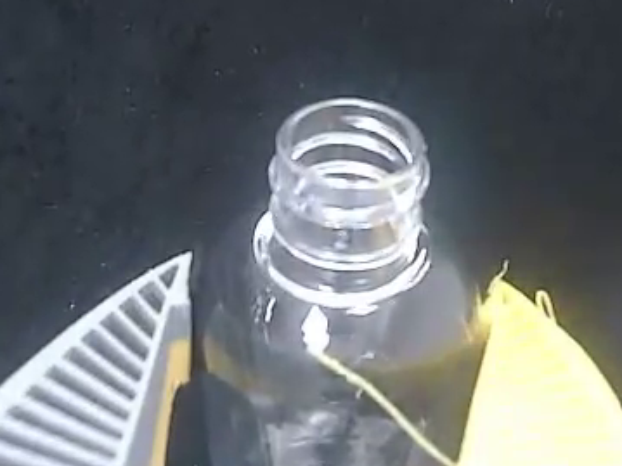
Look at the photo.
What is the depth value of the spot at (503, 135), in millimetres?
232
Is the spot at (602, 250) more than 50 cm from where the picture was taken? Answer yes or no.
no
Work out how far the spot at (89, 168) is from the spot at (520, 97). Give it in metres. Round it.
0.13
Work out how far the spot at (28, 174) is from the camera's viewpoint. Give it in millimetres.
208
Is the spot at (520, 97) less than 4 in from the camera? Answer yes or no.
no
